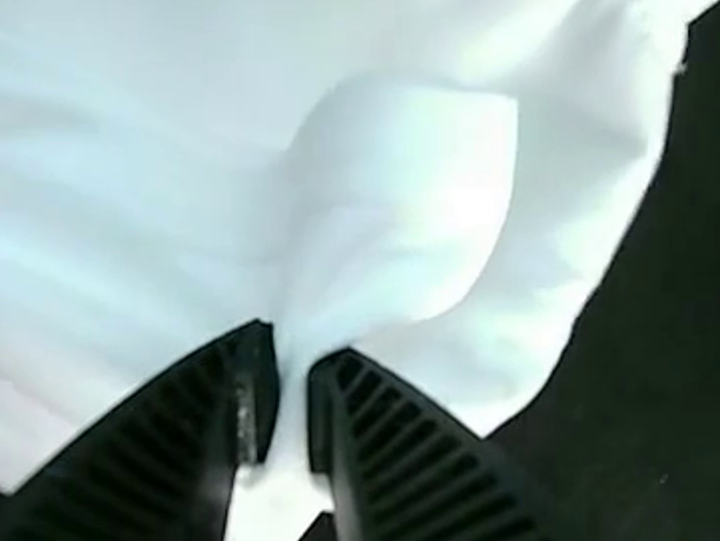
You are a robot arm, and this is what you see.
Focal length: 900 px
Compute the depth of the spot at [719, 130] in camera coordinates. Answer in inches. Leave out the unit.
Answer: 8.2
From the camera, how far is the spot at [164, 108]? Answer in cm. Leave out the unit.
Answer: 18.8
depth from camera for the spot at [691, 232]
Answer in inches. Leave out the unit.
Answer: 8.5
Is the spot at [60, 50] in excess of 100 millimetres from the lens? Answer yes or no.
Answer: yes
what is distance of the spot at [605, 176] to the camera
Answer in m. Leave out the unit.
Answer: 0.188
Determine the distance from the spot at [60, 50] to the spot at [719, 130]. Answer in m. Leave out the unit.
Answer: 0.148
